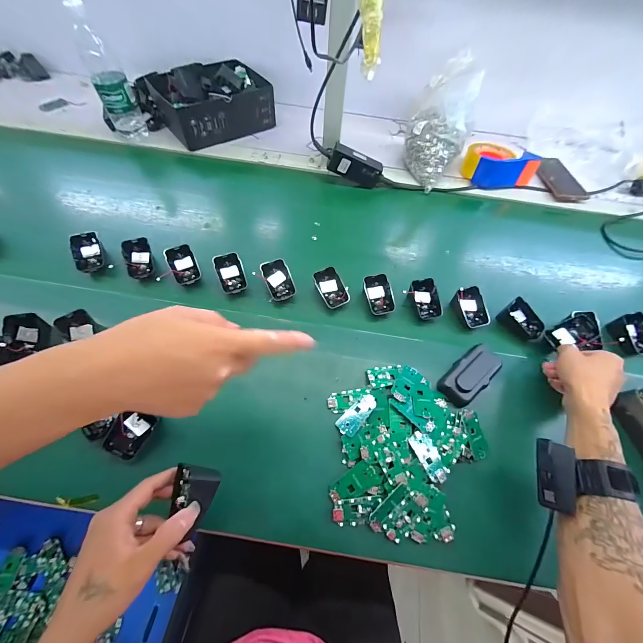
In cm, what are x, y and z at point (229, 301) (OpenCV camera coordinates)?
(-16.3, -3.6, 52.4)

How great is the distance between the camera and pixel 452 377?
1.424 ft

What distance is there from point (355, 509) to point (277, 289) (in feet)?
1.124

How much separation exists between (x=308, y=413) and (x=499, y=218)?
684 millimetres

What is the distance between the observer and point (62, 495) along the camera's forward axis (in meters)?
0.367

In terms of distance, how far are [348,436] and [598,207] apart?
2.567ft

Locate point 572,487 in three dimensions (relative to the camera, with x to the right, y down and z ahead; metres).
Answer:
(0.267, 0.177, 0.314)

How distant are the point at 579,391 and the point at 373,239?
63.1 cm

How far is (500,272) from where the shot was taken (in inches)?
23.00

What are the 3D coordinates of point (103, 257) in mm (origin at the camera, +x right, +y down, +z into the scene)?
(-378, -111, 512)

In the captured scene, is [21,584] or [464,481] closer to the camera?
[464,481]

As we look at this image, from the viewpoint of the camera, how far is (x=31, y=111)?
768 millimetres

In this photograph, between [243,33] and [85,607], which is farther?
[243,33]

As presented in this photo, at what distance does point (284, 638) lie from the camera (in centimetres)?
41.8

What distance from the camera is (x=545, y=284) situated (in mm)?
579

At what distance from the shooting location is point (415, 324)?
0.518 meters

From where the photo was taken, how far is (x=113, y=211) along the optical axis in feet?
1.955

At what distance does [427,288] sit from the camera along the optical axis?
51.1 cm

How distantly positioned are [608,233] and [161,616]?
3.736 ft

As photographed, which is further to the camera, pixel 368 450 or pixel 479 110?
pixel 479 110

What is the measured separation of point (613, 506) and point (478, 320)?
28.3 centimetres

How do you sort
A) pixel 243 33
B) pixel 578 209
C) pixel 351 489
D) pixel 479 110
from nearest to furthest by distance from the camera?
pixel 351 489, pixel 578 209, pixel 479 110, pixel 243 33

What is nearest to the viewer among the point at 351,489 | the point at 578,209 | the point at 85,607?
the point at 85,607
